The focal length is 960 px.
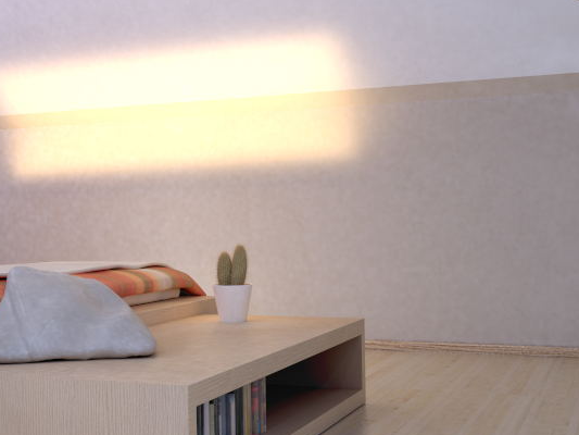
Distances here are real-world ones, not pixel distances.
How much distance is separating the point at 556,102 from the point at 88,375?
3.09m

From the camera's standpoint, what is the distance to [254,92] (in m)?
5.04

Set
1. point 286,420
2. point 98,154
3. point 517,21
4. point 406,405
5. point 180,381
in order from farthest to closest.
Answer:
point 98,154
point 517,21
point 406,405
point 286,420
point 180,381

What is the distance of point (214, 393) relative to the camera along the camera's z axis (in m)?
2.22

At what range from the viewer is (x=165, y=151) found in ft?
17.4

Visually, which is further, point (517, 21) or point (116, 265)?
point (517, 21)

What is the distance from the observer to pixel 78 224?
5487 mm

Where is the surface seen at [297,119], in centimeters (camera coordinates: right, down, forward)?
(4, -51, 505)

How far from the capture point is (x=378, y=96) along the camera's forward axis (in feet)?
16.0

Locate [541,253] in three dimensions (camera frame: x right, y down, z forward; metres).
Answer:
(1.18, 0.17, 4.66)

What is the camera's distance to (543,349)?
464 centimetres

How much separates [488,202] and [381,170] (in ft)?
1.78

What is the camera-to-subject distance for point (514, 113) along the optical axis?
4697 millimetres

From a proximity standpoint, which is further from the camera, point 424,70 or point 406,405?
point 424,70

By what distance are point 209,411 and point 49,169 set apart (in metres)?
3.49

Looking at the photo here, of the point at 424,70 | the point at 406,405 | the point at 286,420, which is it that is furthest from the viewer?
the point at 424,70

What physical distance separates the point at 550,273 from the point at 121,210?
7.59 ft

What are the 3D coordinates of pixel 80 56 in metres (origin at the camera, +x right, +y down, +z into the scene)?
(-1.12, -0.87, 5.12)

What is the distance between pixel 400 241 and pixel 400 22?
108cm

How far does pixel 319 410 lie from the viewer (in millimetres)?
3075

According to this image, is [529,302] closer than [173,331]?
No

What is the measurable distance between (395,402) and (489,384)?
0.56 metres

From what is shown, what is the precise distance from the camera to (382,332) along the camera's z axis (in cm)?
491
